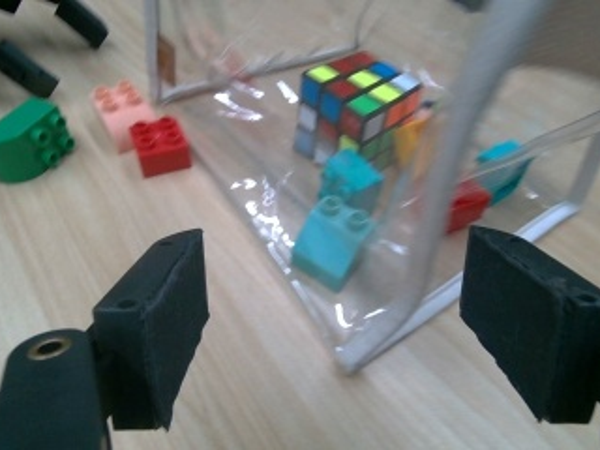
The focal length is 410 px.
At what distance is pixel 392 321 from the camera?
16.9cm

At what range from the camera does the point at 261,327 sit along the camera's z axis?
7.89 inches

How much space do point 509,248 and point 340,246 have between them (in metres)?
0.124

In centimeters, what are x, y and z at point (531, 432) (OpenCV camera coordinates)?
(10.2, 9.1, 17.8)

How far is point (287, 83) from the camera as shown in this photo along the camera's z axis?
0.346 m

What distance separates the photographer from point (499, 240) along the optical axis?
89 mm

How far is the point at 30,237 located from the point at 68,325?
2.51 inches

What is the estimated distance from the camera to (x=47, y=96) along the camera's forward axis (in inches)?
11.91

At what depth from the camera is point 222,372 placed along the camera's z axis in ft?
0.605

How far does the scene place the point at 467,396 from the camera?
0.186 m

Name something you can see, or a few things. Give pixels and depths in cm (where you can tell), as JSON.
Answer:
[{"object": "puzzle cube", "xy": [359, 98], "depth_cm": 23.4}, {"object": "clear plastic bag", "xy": [411, 310]}]

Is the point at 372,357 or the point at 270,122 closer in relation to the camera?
the point at 372,357

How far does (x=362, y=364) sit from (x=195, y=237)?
12.2cm

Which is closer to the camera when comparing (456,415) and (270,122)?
(456,415)

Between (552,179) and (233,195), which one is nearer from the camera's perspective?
(233,195)

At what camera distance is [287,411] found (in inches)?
6.92

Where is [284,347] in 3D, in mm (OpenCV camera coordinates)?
(-8, 59, 195)

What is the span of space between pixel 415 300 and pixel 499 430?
0.078m
